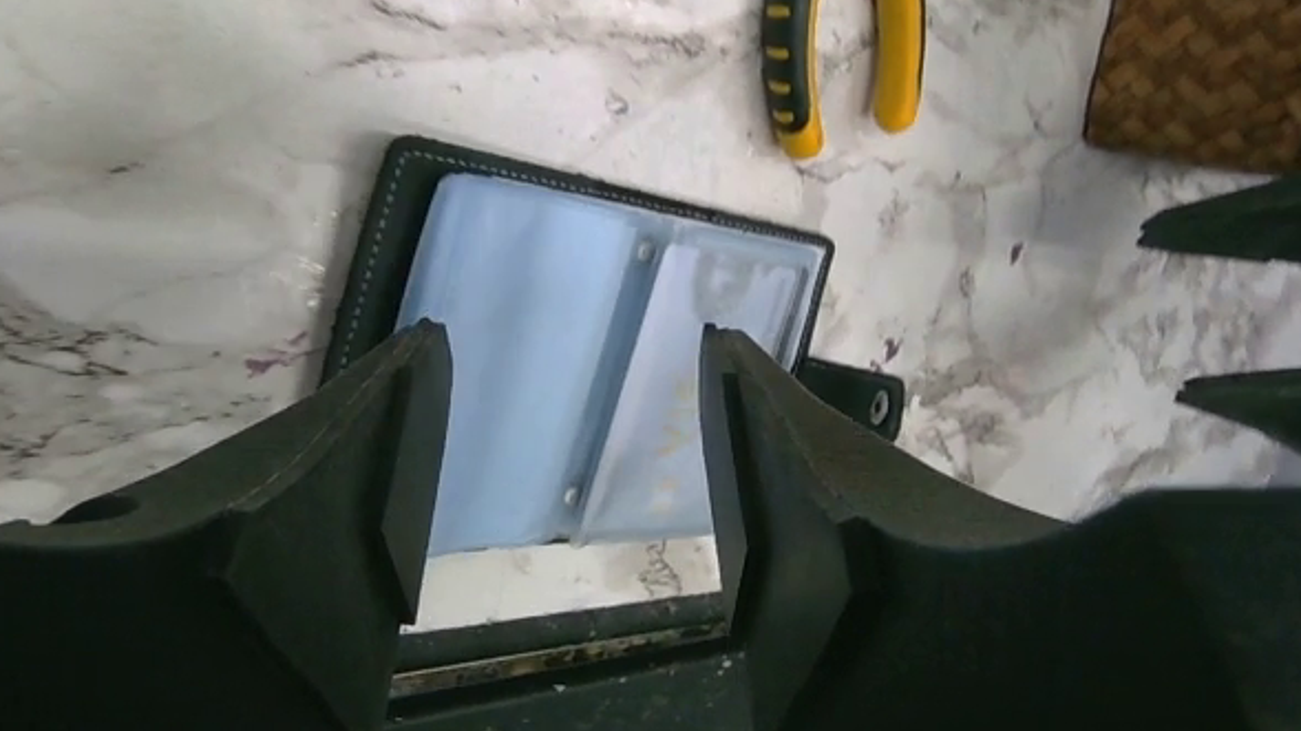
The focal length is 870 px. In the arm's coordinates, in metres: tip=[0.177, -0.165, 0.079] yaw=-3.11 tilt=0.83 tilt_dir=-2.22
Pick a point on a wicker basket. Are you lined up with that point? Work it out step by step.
Wicker basket: pixel (1202, 82)
Where the gripper would land, going straight down: (437, 267)
Offset right in the image ≈ 0.294 m
Offset up in the image ≈ 0.030 m
Image right, in the arm's axes = (cos(yaw), sin(yaw)) = (cos(-3.11), sin(-3.11)) = (-1.000, -0.032)
Image up, in the arm's axes = (-sin(yaw), cos(yaw)) = (0.032, -1.000)
Move = offset right × image right + offset up × image up = 0.294 × (-1.000, -0.032) + 0.030 × (0.032, -1.000) = (-0.293, -0.039) m
Goal = tip + move = (0.177, -0.165) + (-0.293, -0.039) = (-0.116, -0.204) m
Distance to move = √((-0.293)² + (-0.039)²) = 0.296 m
Lined up (within 0.02 m)? 0.296 ≥ 0.02, so no
